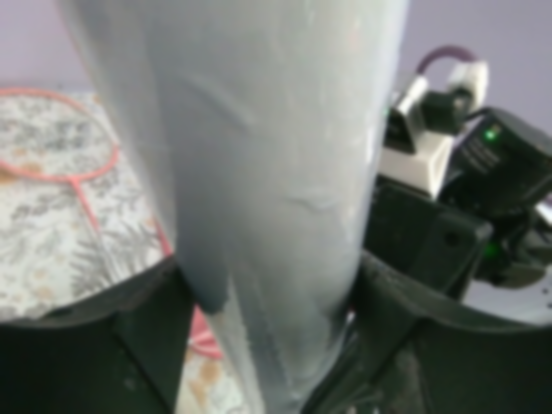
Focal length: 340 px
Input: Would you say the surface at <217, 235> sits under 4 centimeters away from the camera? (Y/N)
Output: N
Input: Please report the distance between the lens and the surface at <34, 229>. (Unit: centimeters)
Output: ~45.3 centimeters
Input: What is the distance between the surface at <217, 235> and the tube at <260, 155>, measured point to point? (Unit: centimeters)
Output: ~2.6 centimeters
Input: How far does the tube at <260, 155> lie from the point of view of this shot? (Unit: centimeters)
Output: ~6.5 centimeters
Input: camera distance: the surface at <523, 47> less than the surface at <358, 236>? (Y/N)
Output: N
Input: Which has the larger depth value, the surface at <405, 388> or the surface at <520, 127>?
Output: The surface at <520, 127>
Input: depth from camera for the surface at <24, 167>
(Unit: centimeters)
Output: ~50.7 centimeters
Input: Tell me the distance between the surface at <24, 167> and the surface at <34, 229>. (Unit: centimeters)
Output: ~12.0 centimeters
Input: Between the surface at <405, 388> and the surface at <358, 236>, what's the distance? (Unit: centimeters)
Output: ~4.0 centimeters
